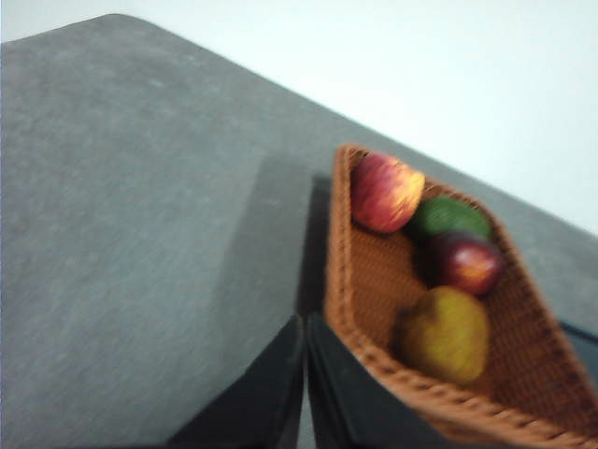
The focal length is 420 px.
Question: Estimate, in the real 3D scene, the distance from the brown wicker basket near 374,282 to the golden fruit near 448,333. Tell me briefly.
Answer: roughly 96 mm

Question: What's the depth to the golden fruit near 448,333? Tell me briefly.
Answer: 273 mm, roughly.

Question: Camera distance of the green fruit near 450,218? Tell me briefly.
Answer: About 413 mm.

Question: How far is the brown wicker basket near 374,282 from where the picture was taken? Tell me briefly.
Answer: Looks like 360 mm.

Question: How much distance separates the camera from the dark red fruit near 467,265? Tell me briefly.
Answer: Roughly 359 mm.

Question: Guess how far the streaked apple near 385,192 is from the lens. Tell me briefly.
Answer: 385 mm or so.

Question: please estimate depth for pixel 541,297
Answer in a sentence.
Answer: I'd estimate 351 mm.

